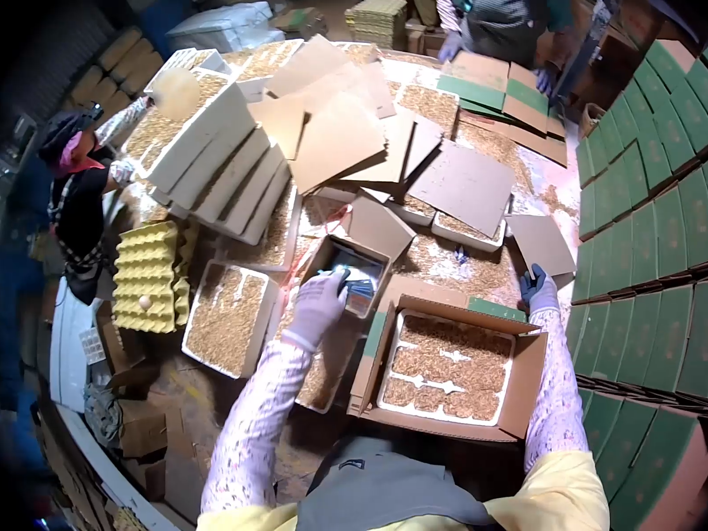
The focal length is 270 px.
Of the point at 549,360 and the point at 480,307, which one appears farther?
the point at 480,307

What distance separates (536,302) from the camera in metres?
0.471

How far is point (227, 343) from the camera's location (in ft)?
1.761

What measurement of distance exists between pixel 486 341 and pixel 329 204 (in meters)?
0.546

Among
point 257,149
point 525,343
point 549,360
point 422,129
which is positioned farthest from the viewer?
point 422,129

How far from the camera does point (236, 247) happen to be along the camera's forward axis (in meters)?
0.687

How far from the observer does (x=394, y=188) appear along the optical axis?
0.614 metres

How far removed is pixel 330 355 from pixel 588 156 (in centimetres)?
108.5

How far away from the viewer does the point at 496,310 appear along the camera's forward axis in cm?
54.9

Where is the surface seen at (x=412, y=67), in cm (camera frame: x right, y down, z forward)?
(22.0, -80.7, 87.3)

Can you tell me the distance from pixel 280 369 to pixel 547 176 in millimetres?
958

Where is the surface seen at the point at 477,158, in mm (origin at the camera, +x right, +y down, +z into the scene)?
(328, -294, 641)

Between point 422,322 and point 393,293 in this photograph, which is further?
point 393,293

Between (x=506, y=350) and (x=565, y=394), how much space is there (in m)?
0.167

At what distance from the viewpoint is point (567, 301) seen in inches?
24.77

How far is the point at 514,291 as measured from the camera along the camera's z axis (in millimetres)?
650

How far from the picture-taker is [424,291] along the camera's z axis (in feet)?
1.903

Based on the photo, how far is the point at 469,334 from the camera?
0.456m

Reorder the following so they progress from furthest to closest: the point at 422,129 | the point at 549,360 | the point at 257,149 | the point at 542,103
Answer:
the point at 542,103
the point at 422,129
the point at 257,149
the point at 549,360

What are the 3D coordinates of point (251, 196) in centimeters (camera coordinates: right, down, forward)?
(-24.2, -16.1, 59.5)

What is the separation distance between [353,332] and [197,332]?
0.373 metres

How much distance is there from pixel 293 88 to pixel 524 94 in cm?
80.4

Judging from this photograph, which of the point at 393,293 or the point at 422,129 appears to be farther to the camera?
the point at 422,129
